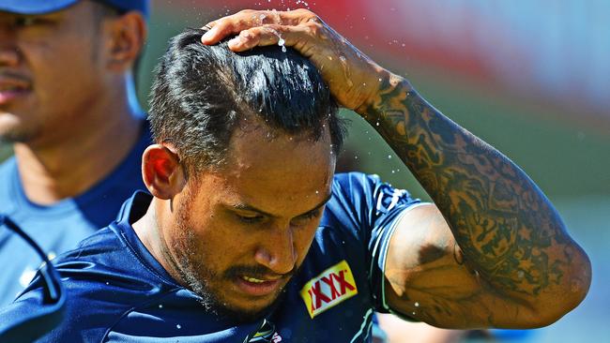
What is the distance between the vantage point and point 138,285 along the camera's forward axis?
5.71m

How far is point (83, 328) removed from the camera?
5.50 m

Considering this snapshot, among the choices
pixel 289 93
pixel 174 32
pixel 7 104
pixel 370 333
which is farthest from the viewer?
pixel 174 32

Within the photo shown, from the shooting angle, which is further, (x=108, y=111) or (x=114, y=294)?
(x=108, y=111)

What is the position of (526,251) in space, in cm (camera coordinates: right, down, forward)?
(57, 21, 581)

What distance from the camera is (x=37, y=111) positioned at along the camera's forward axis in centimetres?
801

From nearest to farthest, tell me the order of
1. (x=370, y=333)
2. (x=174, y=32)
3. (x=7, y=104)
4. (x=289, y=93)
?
(x=289, y=93)
(x=370, y=333)
(x=7, y=104)
(x=174, y=32)

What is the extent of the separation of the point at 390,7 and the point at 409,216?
11997mm

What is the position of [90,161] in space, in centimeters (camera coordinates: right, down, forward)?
(-80, -4, 843)

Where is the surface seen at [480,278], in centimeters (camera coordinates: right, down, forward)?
(47, 29, 604)

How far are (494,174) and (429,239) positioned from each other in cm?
35

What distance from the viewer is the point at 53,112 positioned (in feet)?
26.6

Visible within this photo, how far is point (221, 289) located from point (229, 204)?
1.02ft

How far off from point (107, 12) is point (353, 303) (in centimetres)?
264

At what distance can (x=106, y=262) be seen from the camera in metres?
5.75

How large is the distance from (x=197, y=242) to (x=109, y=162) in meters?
2.90

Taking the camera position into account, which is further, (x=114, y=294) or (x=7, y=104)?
(x=7, y=104)

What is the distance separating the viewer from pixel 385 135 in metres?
5.86

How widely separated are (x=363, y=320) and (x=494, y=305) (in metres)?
0.36

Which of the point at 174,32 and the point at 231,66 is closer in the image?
the point at 231,66

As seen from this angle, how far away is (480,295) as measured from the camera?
6047 mm

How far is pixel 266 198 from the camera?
17.4 feet

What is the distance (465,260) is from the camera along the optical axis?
6.01 m
